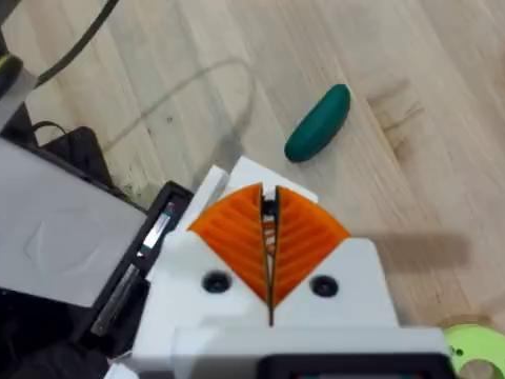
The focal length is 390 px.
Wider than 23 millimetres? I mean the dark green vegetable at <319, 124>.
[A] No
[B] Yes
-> [B]
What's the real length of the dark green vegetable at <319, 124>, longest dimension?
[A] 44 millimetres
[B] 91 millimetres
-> [B]
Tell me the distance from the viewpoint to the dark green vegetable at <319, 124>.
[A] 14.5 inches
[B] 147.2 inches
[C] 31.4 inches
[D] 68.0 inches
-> [A]
